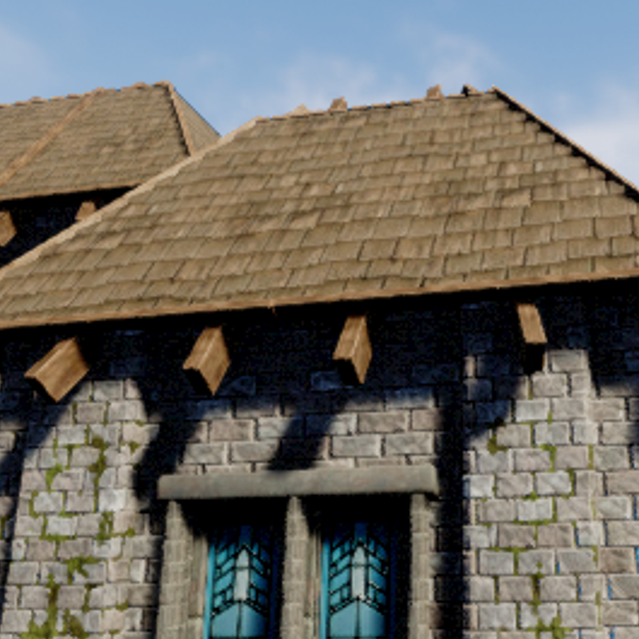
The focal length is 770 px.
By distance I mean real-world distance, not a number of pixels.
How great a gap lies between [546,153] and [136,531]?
4978 millimetres

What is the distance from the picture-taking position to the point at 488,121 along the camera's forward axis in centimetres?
812

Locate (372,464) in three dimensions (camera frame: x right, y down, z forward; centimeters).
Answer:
(46, 117, 624)

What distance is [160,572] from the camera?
6.67m

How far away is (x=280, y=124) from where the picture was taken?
9.56 m

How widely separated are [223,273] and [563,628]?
408 cm

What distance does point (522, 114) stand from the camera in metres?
8.01

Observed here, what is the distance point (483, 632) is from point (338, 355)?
7.47 feet

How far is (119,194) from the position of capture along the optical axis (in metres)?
11.5

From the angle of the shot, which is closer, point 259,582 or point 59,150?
point 259,582

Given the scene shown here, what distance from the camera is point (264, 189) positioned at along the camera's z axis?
826cm

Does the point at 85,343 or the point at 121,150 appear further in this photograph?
the point at 121,150

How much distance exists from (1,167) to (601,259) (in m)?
10.3

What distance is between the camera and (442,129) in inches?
326

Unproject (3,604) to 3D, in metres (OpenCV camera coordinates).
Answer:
(-2.45, 2.32, 6.91)

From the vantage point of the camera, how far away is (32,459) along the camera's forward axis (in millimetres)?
7221

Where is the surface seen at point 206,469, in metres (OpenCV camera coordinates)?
(-0.88, 1.26, 6.81)

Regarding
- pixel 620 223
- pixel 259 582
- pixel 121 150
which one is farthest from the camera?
pixel 121 150

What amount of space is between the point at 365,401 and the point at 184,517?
5.81 ft

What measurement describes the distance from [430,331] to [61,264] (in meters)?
3.71

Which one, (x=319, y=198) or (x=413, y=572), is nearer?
(x=413, y=572)

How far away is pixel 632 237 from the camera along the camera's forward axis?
5.77m

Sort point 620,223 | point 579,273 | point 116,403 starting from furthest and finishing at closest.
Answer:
point 116,403, point 620,223, point 579,273
